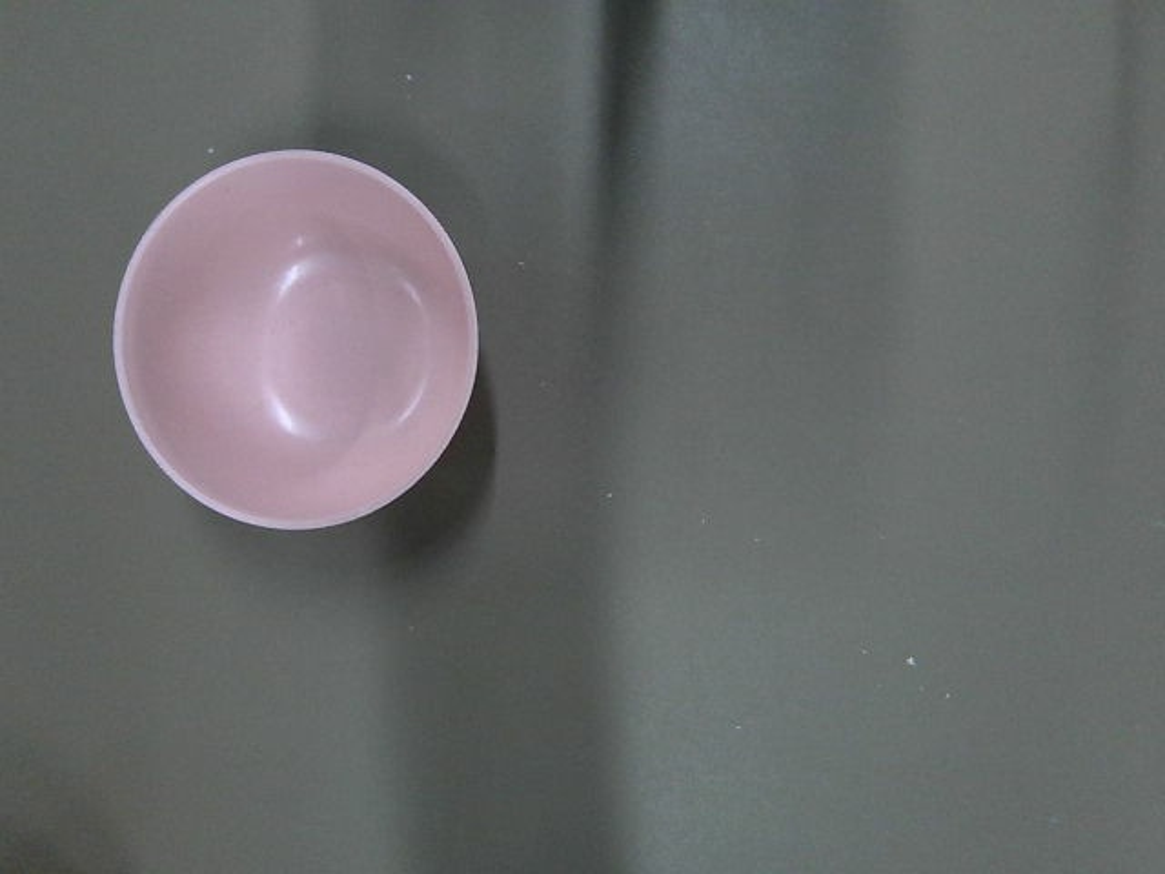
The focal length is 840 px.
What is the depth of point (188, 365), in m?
0.333
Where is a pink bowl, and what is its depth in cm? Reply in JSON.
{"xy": [297, 319], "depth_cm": 35.6}
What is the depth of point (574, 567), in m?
0.348
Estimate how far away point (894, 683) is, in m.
0.335
